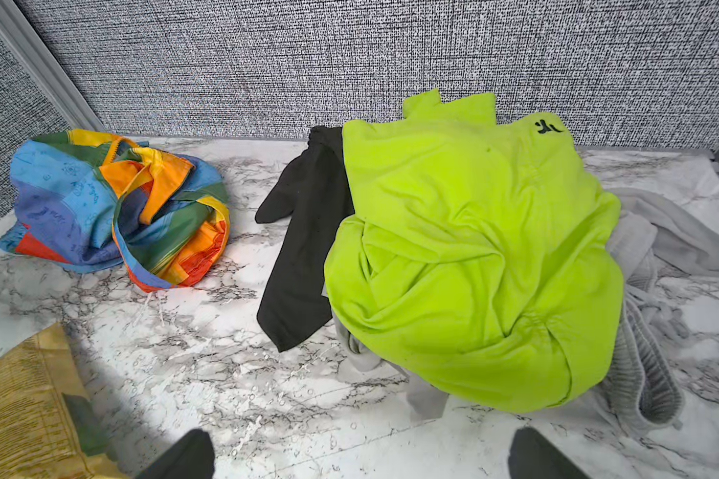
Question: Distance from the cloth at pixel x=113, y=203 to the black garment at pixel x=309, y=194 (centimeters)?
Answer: 27.0 cm

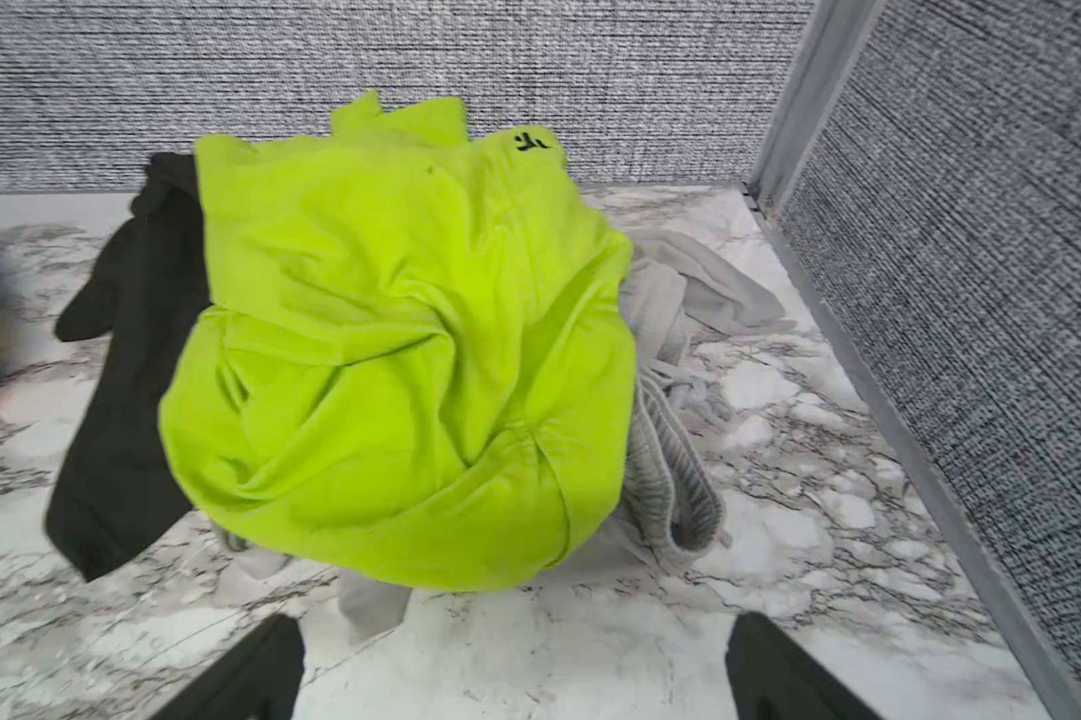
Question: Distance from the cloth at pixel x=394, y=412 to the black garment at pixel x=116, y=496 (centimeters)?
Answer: 19.3 cm

